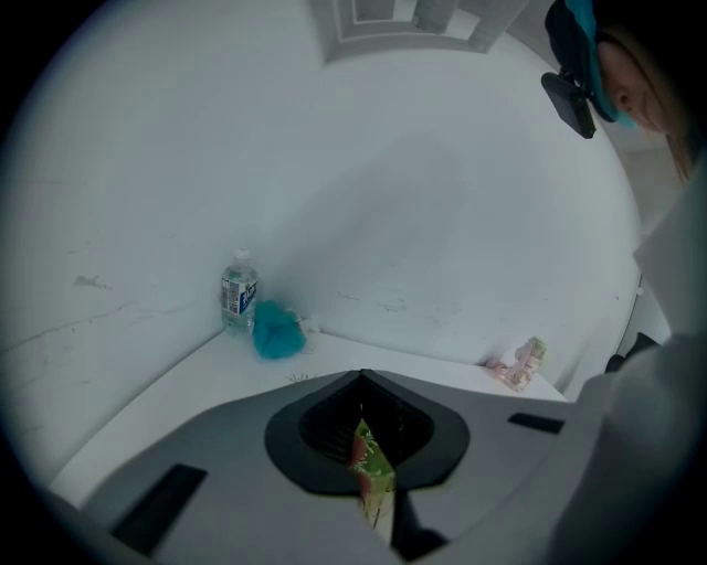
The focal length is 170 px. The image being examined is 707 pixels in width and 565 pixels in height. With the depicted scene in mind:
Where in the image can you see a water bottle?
[238,291]

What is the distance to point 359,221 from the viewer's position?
15.85 inches

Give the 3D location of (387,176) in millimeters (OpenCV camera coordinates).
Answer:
(75, -274, 372)

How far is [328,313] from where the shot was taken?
465 mm

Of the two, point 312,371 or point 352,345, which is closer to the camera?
point 312,371

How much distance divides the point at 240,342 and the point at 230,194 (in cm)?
31.2

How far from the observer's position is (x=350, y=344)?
44.9cm

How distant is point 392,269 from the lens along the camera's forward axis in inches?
16.92

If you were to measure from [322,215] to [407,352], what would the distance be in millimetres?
468

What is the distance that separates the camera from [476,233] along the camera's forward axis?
396mm

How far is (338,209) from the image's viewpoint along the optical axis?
0.40 m

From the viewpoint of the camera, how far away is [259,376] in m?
0.26

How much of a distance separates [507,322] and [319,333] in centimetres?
63.0

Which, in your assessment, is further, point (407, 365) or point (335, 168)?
point (407, 365)

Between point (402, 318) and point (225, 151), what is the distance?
21.80 inches

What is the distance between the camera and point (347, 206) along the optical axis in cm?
39.5

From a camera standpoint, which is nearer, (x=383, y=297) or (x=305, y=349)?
(x=305, y=349)

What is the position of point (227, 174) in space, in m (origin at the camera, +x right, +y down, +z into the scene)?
(-0.238, -0.202, 0.226)
